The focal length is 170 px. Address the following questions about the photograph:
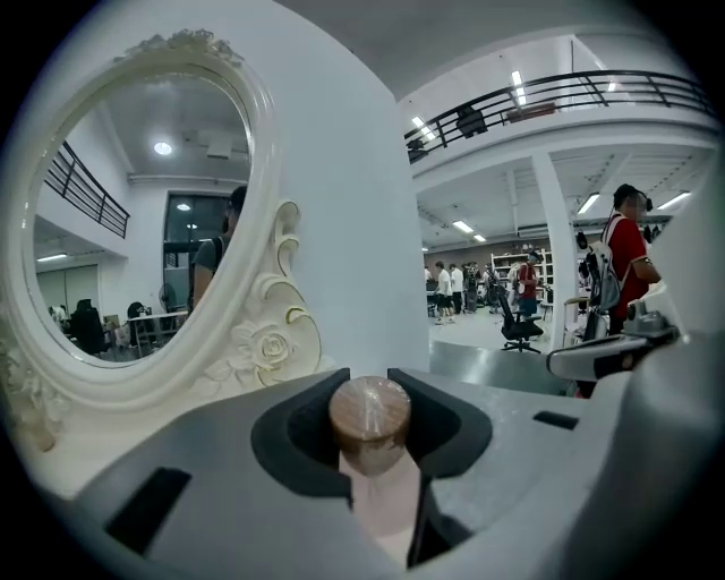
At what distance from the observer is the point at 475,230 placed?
4157 millimetres

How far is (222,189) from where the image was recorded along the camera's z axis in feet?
0.643

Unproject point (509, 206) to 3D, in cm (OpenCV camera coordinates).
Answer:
(316.7, -178.2, 289.4)

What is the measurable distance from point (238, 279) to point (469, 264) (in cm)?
535.5

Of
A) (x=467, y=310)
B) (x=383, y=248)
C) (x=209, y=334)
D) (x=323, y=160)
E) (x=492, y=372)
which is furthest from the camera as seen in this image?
(x=467, y=310)

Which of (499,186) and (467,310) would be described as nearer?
(499,186)

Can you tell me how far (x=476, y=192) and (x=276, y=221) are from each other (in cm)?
356.0

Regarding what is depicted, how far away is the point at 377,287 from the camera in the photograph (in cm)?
44.9

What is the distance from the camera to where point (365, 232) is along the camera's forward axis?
424mm

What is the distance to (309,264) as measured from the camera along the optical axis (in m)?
0.319

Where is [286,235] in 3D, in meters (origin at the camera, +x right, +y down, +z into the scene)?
(-0.128, -0.085, 0.254)

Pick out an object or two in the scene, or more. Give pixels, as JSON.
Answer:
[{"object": "round brown cap", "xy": [372, 410]}, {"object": "container", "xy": [378, 500]}]

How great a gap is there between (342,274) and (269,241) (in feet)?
0.573

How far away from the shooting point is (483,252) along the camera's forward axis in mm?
4541

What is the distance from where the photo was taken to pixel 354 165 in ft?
1.308

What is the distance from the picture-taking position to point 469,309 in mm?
4376

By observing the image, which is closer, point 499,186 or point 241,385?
point 241,385

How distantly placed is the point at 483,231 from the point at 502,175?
8.865 ft
